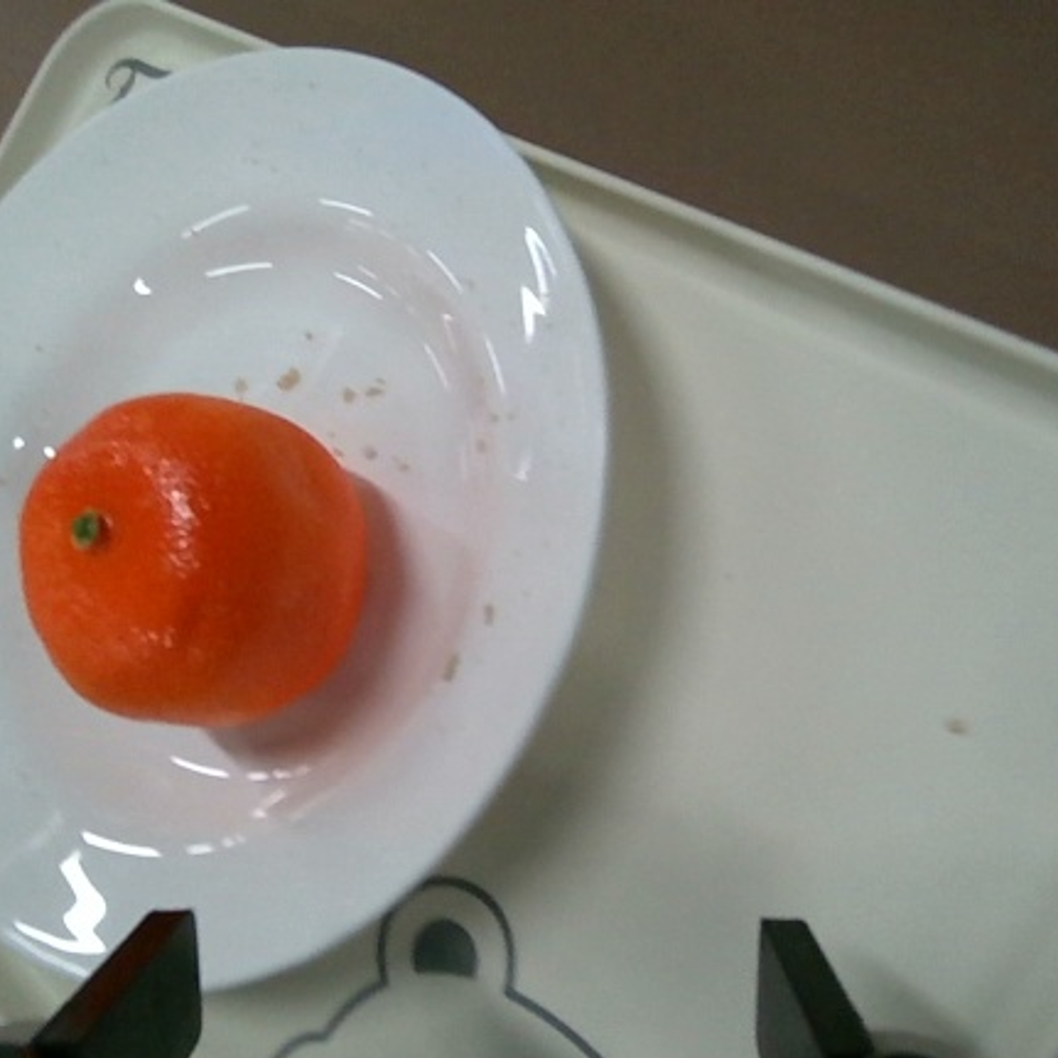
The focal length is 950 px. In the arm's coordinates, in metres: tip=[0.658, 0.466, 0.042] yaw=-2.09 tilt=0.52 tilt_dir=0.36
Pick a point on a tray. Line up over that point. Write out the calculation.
Tray: pixel (953, 639)
Spot straight below the gripper: (578, 910)
Gap right in the picture: about 0.079 m
Gap up in the picture: about 0.052 m
Picture right, in the arm's axes = (cos(yaw), sin(yaw)) = (cos(-2.09), sin(-2.09)) = (-0.496, -0.868)
Picture up, in the arm's axes = (-sin(yaw), cos(yaw)) = (0.868, -0.496)
Move = gap right * picture right + gap up * picture up = 0.079 * (-0.496, -0.868) + 0.052 * (0.868, -0.496) = (0.006, -0.094) m
New position = tip + move = (0.658, 0.466) + (0.006, -0.094) = (0.664, 0.372) m
Length of the move = sqrt(0.006^2 + (-0.094)^2) = 0.094 m
Already lined up (within 0.02 m)? 0.094 >= 0.02, so no
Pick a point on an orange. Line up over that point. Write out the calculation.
Orange: pixel (190, 529)
Spot straight below the gripper: (578, 910)
Gap right in the picture: about -0.056 m
Gap up in the picture: about 0.075 m
Picture right, in the arm's axes = (cos(yaw), sin(yaw)) = (cos(-2.09), sin(-2.09)) = (-0.496, -0.868)
Picture up, in the arm's axes = (-sin(yaw), cos(yaw)) = (0.868, -0.496)
Move = gap right * picture right + gap up * picture up = -0.056 * (-0.496, -0.868) + 0.075 * (0.868, -0.496) = (0.093, 0.011) m
New position = tip + move = (0.658, 0.466) + (0.093, 0.011) = (0.751, 0.477) m
Length of the move = sqrt(0.093^2 + 0.011^2) = 0.094 m
Already lined up (within 0.02 m)? 0.094 >= 0.02, so no
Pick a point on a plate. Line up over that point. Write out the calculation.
Plate: pixel (288, 231)
Spot straight below the gripper: (578, 910)
Gap right in the picture: about -0.069 m
Gap up in the picture: about 0.167 m
Picture right, in the arm's axes = (cos(yaw), sin(yaw)) = (cos(-2.09), sin(-2.09)) = (-0.496, -0.868)
Picture up, in the arm's axes = (-sin(yaw), cos(yaw)) = (0.868, -0.496)
Move = gap right * picture right + gap up * picture up = -0.069 * (-0.496, -0.868) + 0.167 * (0.868, -0.496) = (0.179, -0.023) m
New position = tip + move = (0.658, 0.466) + (0.179, -0.023) = (0.837, 0.443) m
Length of the move = sqrt(0.179^2 + (-0.023)^2) = 0.180 m
Already lined up (within 0.02 m)? 0.180 >= 0.02, so no
